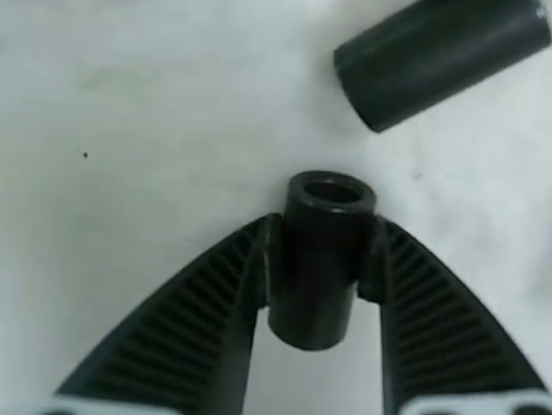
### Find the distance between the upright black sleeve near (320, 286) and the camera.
Close to 5.1 inches.

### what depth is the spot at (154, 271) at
About 6.2 inches.

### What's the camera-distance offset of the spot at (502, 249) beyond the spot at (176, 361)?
by 1.6 inches

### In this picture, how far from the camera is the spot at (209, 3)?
That's 5.0 inches.

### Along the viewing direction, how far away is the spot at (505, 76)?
Roughly 4.7 inches.

